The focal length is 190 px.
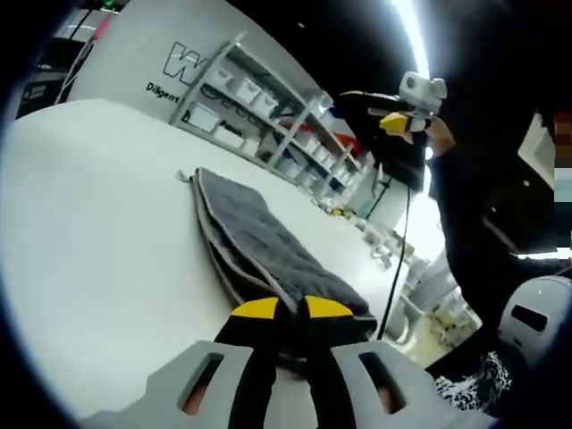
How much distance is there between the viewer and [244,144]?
2616 millimetres

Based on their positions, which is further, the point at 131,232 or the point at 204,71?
the point at 204,71

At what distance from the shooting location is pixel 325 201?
4.289 feet

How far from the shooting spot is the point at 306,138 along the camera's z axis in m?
3.053

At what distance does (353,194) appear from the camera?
5395 millimetres

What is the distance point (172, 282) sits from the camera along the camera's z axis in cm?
12.5

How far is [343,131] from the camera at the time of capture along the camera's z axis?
4380 mm

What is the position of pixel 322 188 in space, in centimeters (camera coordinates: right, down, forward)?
(69.2, -54.2, 394.5)

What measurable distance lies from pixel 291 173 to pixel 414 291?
2.698 meters

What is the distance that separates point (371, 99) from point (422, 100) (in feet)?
0.336

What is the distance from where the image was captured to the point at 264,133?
307.7 centimetres

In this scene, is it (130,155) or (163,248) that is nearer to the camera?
(163,248)

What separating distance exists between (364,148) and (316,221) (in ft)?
16.161

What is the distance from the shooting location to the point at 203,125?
6.761 ft

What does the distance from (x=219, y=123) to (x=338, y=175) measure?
2719 mm

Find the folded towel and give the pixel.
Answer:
(259, 237)

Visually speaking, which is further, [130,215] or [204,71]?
[204,71]

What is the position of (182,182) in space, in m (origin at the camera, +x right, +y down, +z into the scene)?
(-0.195, -0.057, 0.306)

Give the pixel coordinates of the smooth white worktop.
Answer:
(98, 214)
